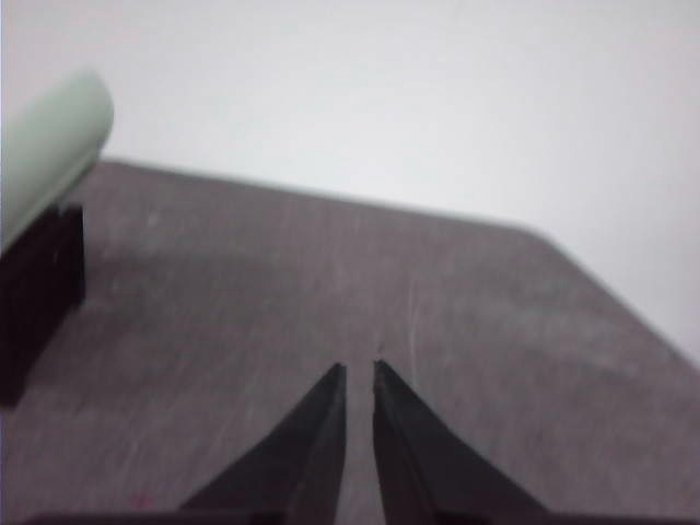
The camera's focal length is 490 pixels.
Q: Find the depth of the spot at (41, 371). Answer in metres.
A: It's 0.305 m away.
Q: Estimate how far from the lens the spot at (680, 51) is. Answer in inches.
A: 27.0 in.
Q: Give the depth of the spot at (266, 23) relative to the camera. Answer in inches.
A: About 24.9 in from the camera.
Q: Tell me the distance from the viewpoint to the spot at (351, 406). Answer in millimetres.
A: The spot at (351, 406) sits about 335 mm away.
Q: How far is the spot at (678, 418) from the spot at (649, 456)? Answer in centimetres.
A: I'd say 7.6 cm.
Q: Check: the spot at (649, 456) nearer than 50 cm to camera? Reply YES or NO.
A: YES.
